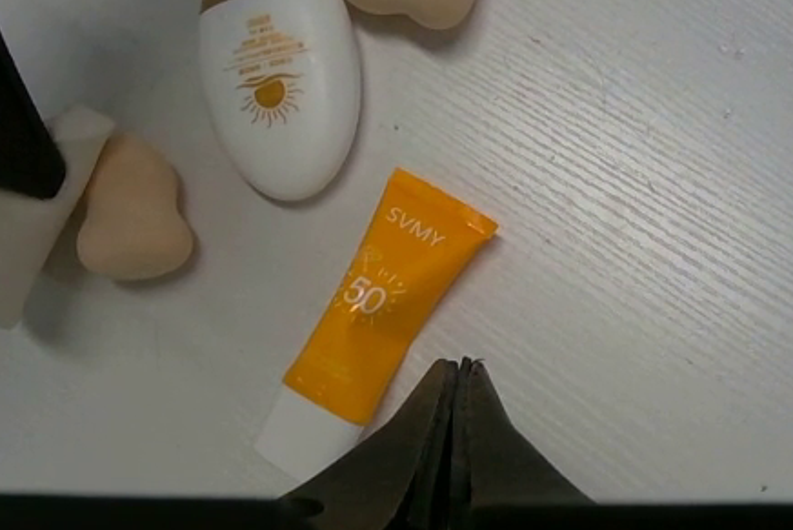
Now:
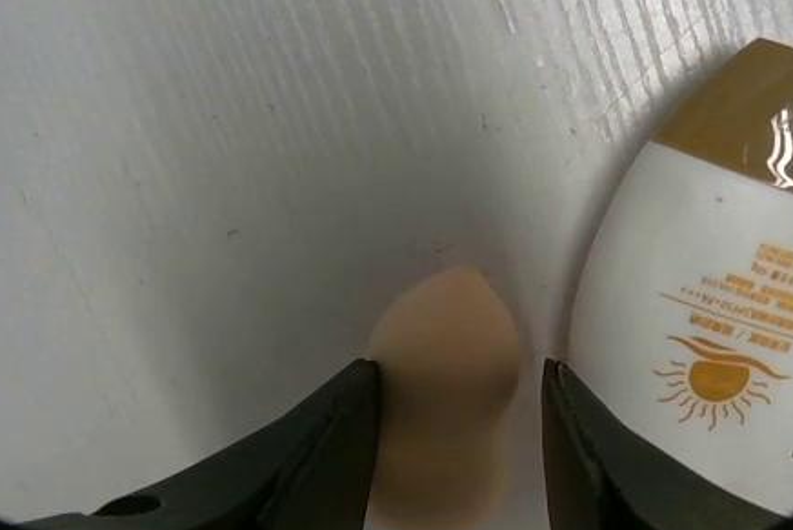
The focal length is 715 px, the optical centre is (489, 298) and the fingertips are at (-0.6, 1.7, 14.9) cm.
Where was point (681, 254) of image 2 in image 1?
[219, 50]
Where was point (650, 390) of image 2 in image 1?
[245, 120]
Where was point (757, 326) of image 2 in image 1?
[269, 57]
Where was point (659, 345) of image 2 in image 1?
[235, 94]
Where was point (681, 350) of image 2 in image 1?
[245, 90]
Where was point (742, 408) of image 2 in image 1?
[292, 102]
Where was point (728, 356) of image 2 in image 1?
[266, 79]
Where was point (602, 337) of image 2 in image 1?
[214, 112]
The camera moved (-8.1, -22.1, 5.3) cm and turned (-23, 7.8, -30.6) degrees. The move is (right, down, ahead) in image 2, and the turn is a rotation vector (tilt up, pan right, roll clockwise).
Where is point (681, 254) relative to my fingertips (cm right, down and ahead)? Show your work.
Match in image 1: (219, 50)
Lens distortion: small
Without the rotation = (219, 50) rotated by (23, -7.8, 30.6) degrees = (323, -562)
Parallax in y = -562 − 254 = -816 px
Pixels from centre = -562 − 298 = -860 px
Depth = (focal length × move down − pixels from centre × move ahead) ÷ parallax = (715 × (-22.1) − (-860) × 5.3) ÷ (-816) = (-15801.5 − (-4558)) ÷ (-816) = -11243.5 ÷ (-816) = 13.8 cm
Right of the camera = (x − centre x) × depth ÷ focal length = (681 − 489) × 13.8 ÷ 715 = 3.7 cm
Down from the camera = (y − centre y) × depth ÷ focal length = (254 − 298) × 13.8 ÷ 715 = -0.8 cm
From the fingertips = (right, down, depth) − fingertips = (3.7, -0.8, 13.8) − (-0.6, 1.7, 14.9) = (4.3, -2.5, -1.1) cm
Between the fingers? no
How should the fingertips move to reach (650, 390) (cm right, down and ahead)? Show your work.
Match in image 1: (245, 120)
Lens distortion: small
Without the rotation = (245, 120) rotated by (23, -7.8, 30.6) degrees = (313, -426)
Parallax in y = -426 − 390 = -816 px
Pixels from centre = -426 − 298 = -724 px
Depth = (focal length × move down − pixels from centre × move ahead) ÷ parallax = (715 × (-22.1) − (-724) × 5.3) ÷ (-816) = (-15801.5 − (-3837.2)) ÷ (-816) = -11964.3 ÷ (-816) = 14.7 cm
Right of the camera = (x − centre x) × depth ÷ focal length = (650 − 489) × 14.7 ÷ 715 = 3.3 cm
Down from the camera = (y − centre y) × depth ÷ focal length = (390 − 298) × 14.7 ÷ 715 = 1.9 cm
From the fingertips = (right, down, depth) − fingertips = (3.3, 1.9, 14.7) − (-0.6, 1.7, 14.9) = (3.9, 0.2, -0.2) cm
Between the fingers? maybe
